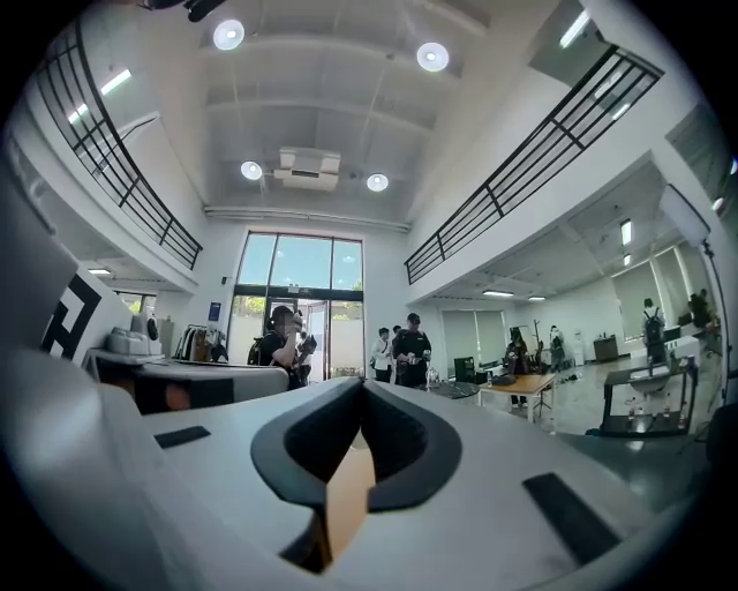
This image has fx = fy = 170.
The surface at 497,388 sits 6.0 feet from the camera.
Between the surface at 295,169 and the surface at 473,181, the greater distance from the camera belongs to the surface at 295,169.
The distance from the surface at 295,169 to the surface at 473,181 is 10.2 feet.
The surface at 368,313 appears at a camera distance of 13.0 feet.
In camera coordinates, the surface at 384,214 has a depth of 15.0 feet.
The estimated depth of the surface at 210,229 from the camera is 11.6 feet.
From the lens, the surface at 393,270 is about 14.3 feet away.
